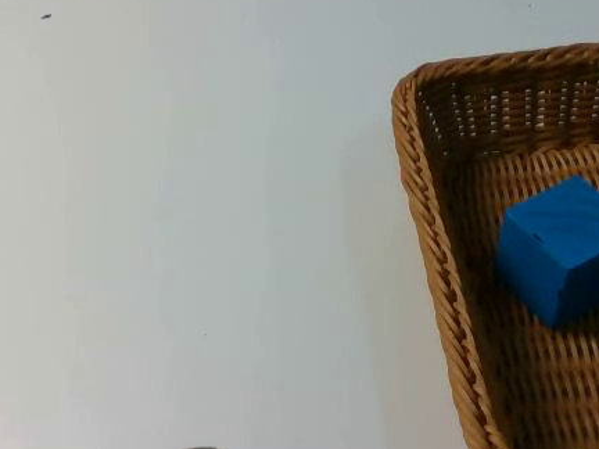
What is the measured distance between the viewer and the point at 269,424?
45.1 cm

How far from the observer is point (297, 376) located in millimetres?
471

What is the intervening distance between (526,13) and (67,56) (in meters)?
0.377

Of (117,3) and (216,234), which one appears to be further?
(117,3)

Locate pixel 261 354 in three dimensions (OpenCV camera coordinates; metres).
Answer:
(-0.022, 0.074, 0.484)

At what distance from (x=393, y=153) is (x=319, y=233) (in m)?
0.090

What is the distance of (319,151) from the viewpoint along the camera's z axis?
1.980 feet

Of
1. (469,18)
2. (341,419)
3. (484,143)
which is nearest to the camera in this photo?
(341,419)

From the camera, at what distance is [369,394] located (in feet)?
1.508

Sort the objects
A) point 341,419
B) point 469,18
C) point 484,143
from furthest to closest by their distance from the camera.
point 469,18
point 484,143
point 341,419

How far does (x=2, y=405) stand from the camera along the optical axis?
474mm

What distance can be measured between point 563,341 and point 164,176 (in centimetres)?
29.0

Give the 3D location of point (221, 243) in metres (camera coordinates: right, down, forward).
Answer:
(-0.051, 0.012, 0.548)

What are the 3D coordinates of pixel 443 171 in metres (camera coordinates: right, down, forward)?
(0.093, -0.035, 0.560)

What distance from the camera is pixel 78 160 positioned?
61.9 centimetres

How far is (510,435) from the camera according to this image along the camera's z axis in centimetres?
42.6

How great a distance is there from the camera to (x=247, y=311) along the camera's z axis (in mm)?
507

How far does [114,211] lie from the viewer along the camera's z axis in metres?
0.578

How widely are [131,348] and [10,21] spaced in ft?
1.320

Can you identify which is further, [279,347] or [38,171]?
[38,171]

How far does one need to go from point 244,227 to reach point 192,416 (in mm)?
144

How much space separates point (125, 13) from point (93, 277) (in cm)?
31.3
